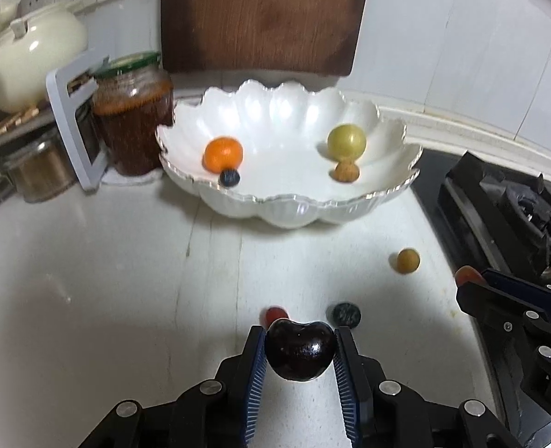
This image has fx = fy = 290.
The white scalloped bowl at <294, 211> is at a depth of 0.21 metres.
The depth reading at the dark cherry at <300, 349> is 0.10 metres.
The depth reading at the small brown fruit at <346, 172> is 0.30 metres.
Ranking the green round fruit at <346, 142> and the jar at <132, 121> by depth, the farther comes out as the green round fruit.
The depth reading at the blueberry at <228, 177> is 0.29 metres.
